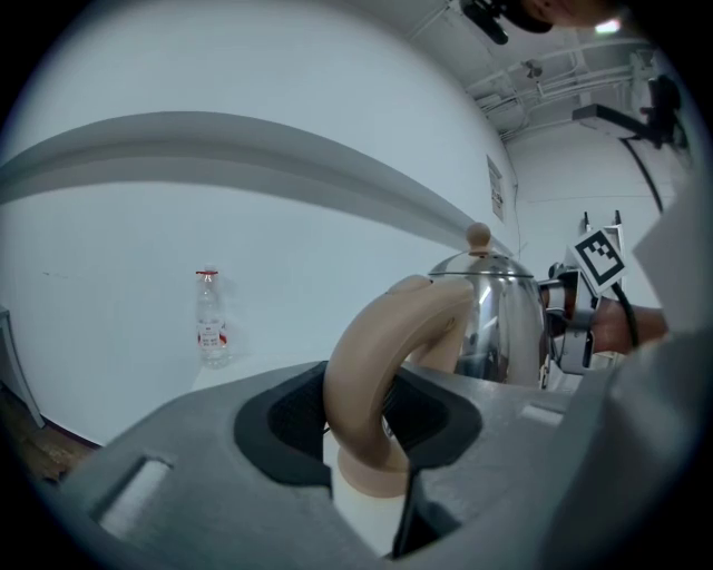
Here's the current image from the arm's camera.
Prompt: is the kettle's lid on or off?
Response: The lid is on.

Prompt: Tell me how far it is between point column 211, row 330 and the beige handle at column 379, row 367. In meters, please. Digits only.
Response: 0.530

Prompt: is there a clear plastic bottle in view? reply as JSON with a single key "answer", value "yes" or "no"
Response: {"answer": "yes"}

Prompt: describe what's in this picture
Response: A fisheye wrist view shows a gripper around the beige handle of a shiny metal kettle, with a clear bottle by a white wall and another device with a black-and-white marker on the right.

